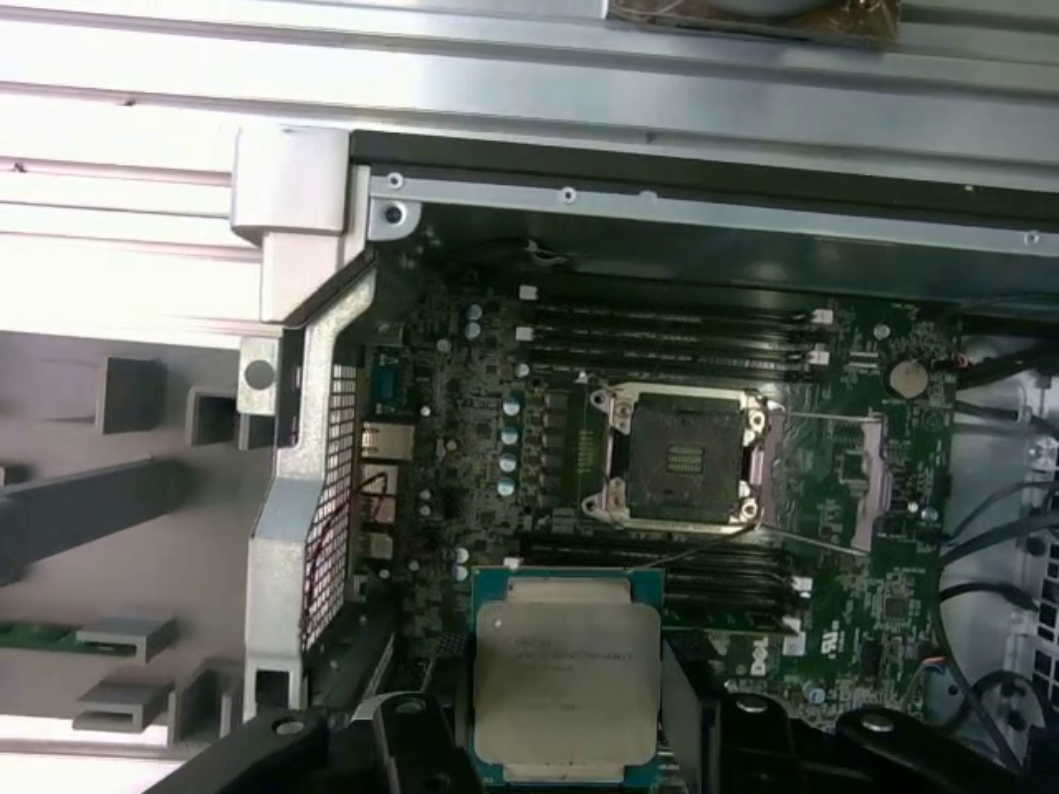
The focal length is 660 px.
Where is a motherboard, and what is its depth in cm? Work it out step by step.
Pixel: (745, 442)
Endpoints: (362, 468), (942, 521)
Size in the image = √((942 − 362)² + (521 − 468)²) = 582 px
Actual size ≈ 30.4 cm
Distance = focal length × actual size / size in the image = 660 × 30.4 / 582 = 34.5 cm
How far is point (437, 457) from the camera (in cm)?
34.2
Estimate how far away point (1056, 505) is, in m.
0.353
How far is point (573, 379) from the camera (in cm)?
34.1
